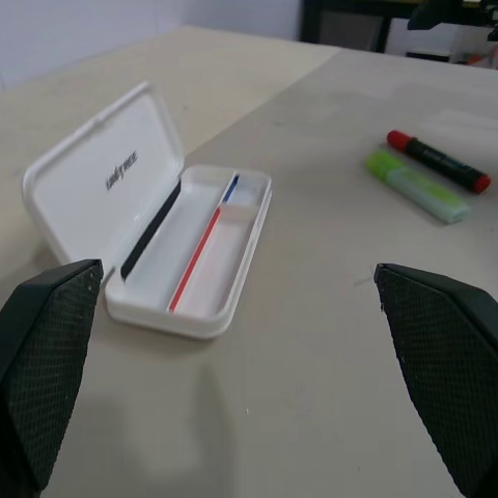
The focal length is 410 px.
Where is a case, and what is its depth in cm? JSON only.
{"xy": [110, 196], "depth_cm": 26.1}
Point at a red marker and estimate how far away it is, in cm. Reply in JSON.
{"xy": [465, 175], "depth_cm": 36.7}
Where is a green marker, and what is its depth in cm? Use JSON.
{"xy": [427, 194], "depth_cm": 34.5}
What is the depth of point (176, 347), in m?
0.24
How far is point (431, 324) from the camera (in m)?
0.08
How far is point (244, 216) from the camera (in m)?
0.33
